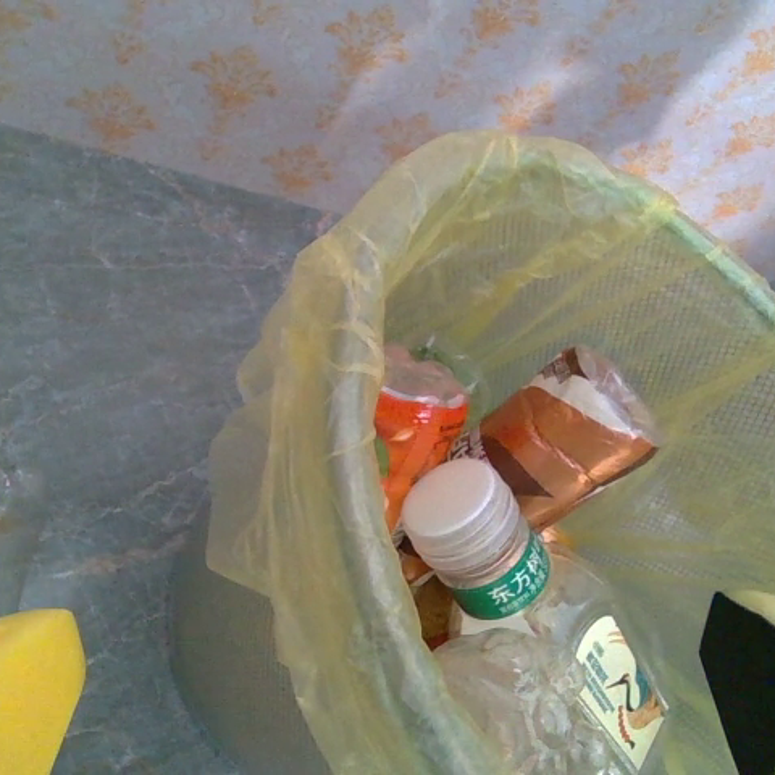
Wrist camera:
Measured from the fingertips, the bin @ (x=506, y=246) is 0.207m away.
